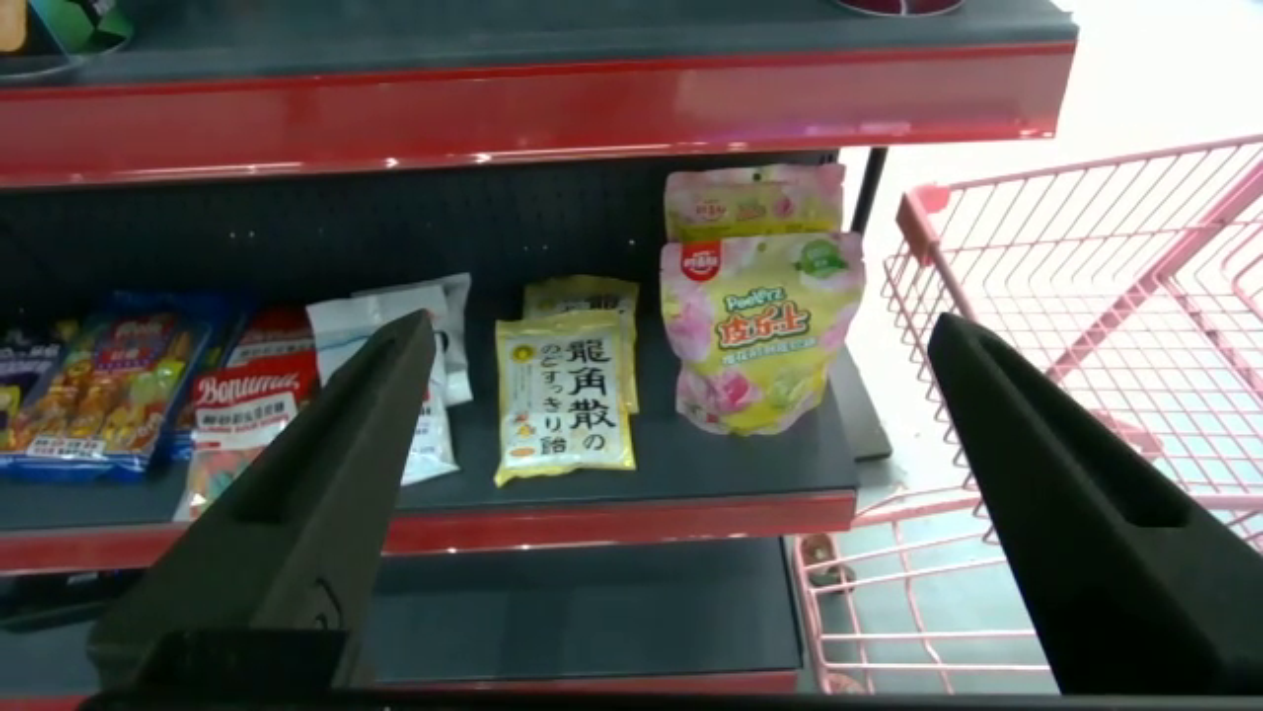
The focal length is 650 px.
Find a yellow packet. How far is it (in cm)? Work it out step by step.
Location: (559, 354)
Opposite edges: (499, 402), (621, 389)
Span in pixels = sqrt((621 - 499)^2 + (402 - 389)^2) = 123 px
Actual span ≈ 12.3 cm
Distance from the camera = focal length * actual span / span in pixels = 650 * 12.3 / 123 = 65.0 cm
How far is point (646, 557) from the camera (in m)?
0.99
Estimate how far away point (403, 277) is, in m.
0.77
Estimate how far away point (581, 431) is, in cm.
62.7
